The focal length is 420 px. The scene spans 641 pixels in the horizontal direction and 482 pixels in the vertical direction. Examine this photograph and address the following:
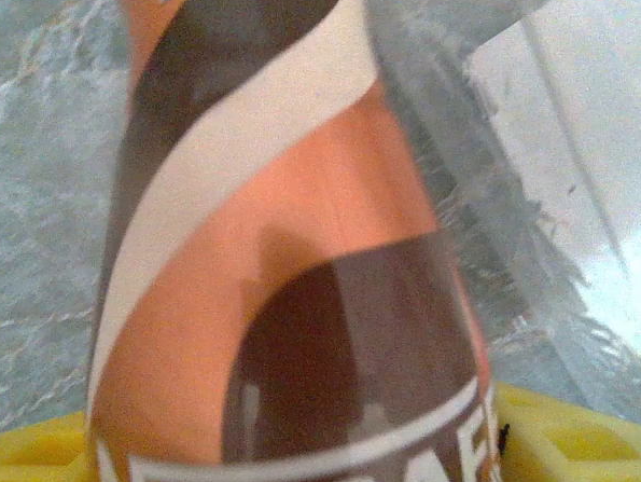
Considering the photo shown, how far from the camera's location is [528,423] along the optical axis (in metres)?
0.069

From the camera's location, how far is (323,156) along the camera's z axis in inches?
1.86

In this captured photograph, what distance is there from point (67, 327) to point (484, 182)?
3.73 inches

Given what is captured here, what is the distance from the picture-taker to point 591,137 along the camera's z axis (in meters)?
0.093

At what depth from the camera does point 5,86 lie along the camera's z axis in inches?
3.10

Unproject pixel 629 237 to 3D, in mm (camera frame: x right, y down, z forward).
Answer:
(71, -1, 99)

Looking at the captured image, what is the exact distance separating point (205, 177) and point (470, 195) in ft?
0.216

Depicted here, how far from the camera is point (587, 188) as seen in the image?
9.5 centimetres

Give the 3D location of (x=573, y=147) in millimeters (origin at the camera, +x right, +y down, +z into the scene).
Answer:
(55, -20, 93)

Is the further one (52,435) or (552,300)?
(552,300)

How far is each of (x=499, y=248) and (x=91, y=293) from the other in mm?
89

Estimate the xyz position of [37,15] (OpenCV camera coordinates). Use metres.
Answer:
(-0.053, -0.042, 0.077)

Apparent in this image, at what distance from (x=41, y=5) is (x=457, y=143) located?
8.5cm

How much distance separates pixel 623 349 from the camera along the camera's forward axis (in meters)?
0.104

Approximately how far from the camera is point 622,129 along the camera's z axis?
94mm

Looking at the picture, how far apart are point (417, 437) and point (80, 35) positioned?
89 mm

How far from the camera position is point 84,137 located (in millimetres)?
82

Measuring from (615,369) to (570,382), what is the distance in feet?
0.039

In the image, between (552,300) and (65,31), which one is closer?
(65,31)

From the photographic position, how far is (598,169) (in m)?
0.095
